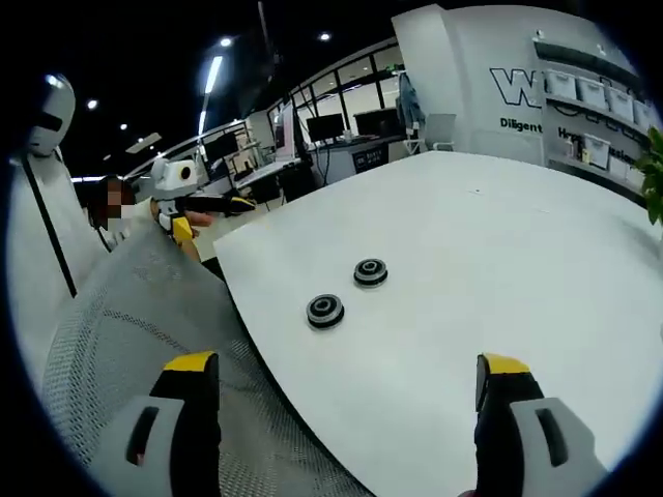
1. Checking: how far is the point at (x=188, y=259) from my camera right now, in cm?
31.6
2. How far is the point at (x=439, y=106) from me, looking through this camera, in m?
1.840
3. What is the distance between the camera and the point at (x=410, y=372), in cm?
17.1
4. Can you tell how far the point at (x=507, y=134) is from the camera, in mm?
793
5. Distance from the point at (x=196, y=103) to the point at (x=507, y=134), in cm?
489.2
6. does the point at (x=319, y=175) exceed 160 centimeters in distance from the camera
Yes.
